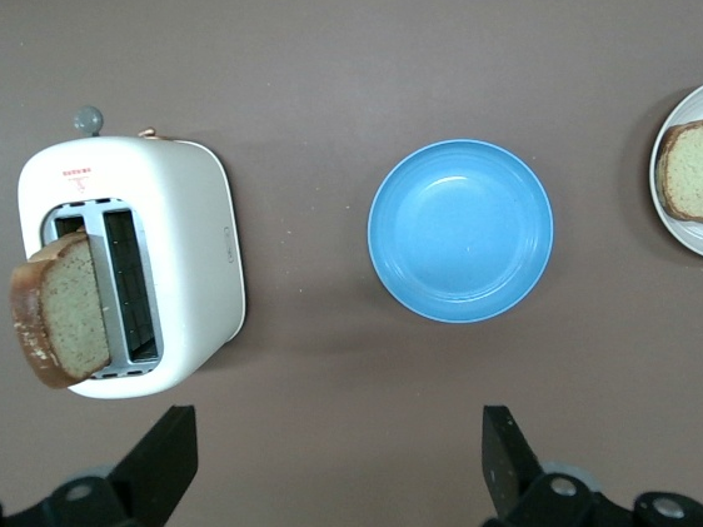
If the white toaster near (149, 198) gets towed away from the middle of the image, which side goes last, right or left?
Right
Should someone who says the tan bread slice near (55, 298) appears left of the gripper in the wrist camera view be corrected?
No
